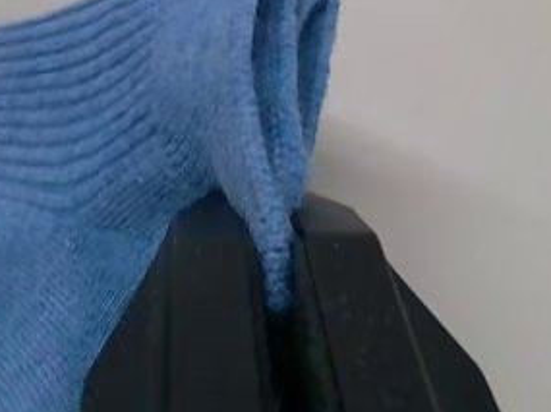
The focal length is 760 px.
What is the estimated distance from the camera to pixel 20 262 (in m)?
0.114

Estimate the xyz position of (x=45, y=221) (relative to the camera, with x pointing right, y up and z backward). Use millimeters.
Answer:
(-36, -2, -116)

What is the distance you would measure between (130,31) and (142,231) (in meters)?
0.030

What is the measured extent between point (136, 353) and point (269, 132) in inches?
1.22

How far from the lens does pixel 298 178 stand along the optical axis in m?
0.083

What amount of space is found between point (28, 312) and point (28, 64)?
43 mm

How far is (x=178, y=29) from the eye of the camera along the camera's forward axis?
0.101 m

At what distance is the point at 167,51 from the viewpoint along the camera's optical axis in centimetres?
10.3

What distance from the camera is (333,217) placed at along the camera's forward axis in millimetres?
80

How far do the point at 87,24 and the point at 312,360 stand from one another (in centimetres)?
7.5

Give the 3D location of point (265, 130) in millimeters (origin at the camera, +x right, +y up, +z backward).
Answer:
(-1, 9, -86)

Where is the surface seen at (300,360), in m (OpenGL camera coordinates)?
(0.002, -0.013, -0.069)

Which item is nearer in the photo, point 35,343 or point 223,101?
point 223,101

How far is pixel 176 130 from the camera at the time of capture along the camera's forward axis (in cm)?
10.1

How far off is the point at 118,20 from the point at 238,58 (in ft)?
0.127

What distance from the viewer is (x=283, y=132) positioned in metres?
0.085

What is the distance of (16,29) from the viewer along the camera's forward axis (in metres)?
0.130

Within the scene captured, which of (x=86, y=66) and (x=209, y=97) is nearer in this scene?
(x=209, y=97)

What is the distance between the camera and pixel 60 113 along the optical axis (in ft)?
0.391
